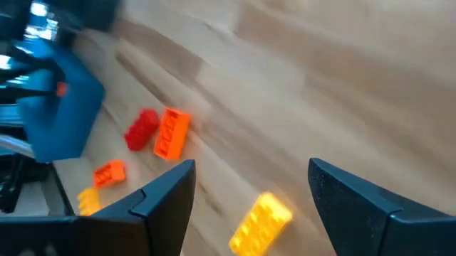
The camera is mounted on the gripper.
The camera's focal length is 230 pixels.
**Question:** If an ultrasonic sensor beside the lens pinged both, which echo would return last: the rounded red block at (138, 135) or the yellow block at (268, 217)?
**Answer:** the rounded red block

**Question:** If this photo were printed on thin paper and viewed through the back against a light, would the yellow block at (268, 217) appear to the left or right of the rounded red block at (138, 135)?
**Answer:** left

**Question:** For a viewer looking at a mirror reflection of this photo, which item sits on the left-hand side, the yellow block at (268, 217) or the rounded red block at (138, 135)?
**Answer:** the yellow block

